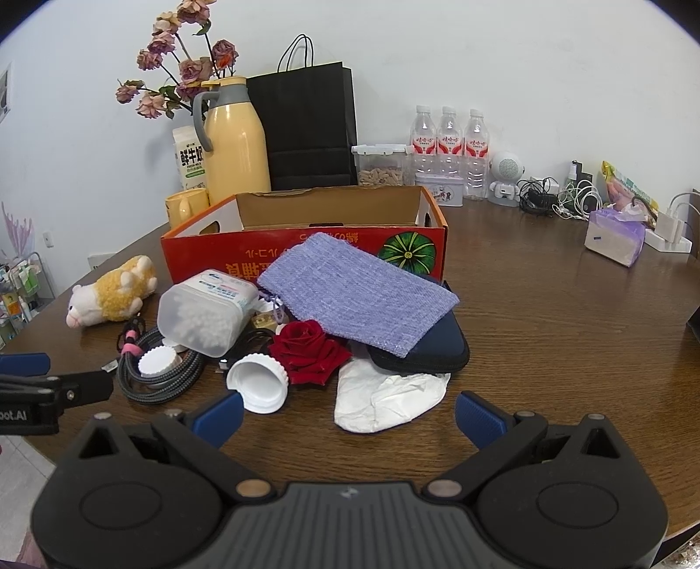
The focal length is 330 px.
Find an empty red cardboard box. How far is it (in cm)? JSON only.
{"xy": [218, 251], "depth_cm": 33.5}
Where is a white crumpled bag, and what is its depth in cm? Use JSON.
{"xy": [385, 398], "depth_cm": 20.0}
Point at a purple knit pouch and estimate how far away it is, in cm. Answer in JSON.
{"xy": [354, 293], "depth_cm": 26.2}
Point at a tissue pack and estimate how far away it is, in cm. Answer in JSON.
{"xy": [614, 236], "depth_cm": 39.1}
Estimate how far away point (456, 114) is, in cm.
64.1
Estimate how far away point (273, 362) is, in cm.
20.4
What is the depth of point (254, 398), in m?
0.21
